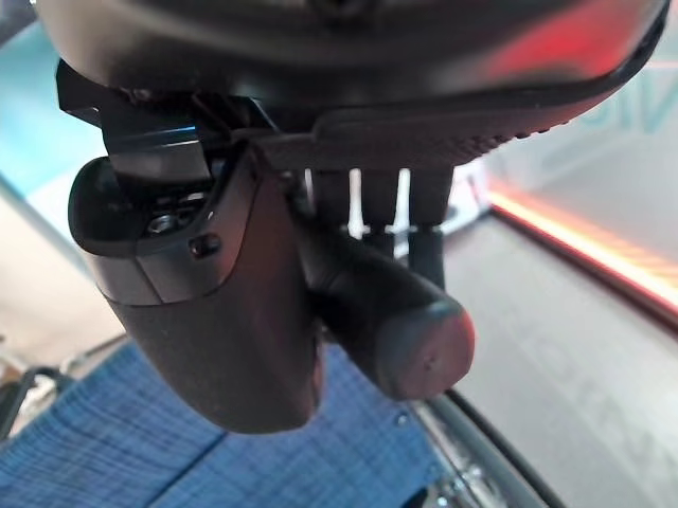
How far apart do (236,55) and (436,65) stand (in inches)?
1.22

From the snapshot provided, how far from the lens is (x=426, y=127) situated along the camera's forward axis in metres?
0.063

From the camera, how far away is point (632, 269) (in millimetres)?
807

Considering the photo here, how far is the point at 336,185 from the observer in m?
0.116

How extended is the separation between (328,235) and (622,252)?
107.1 cm

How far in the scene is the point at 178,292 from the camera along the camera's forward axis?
58 millimetres

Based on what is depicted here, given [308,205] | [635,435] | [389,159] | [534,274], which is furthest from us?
[534,274]

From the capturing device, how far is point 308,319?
0.085 metres

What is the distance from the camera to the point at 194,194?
6.2 centimetres

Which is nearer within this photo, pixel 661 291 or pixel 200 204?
pixel 200 204

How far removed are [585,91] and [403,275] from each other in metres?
0.052

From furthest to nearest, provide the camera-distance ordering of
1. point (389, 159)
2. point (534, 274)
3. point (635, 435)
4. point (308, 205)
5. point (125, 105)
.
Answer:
point (534, 274) → point (635, 435) → point (308, 205) → point (389, 159) → point (125, 105)

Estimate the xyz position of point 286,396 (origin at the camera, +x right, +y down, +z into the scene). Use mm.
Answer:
(-13, 34, 80)

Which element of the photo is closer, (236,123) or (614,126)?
(236,123)

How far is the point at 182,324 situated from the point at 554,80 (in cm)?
8.2

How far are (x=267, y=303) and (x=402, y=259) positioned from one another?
0.213 ft

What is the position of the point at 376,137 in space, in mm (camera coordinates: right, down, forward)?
(8, -26, 66)

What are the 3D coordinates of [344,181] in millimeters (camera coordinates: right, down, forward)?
(3, -29, 116)

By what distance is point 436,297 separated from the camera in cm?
7.8

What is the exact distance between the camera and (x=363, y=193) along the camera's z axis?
0.120 metres

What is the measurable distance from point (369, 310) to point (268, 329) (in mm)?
25

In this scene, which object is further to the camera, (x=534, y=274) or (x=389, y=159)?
(x=534, y=274)

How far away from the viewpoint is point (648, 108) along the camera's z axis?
0.593 meters
